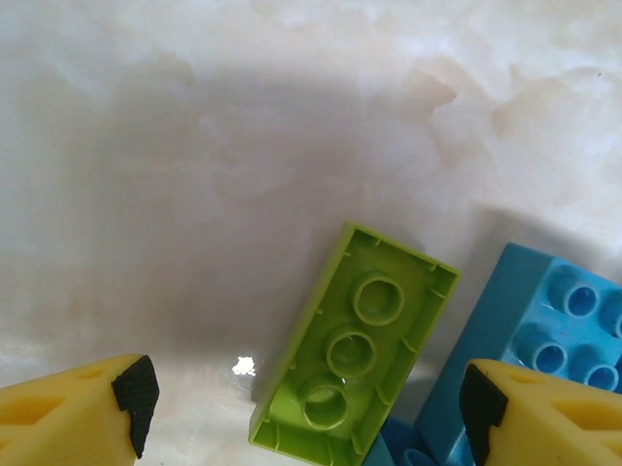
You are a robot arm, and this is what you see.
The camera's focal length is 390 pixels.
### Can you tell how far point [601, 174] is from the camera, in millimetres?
Estimated at 113 millimeters.

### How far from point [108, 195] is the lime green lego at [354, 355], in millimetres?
About 78 millimeters apart.

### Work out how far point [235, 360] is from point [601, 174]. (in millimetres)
The distance is about 119 millimeters.

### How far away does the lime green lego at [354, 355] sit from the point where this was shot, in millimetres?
105 millimeters from the camera.

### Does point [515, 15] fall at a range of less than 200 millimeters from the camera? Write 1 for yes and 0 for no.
1

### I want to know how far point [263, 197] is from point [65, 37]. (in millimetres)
About 61 millimeters.

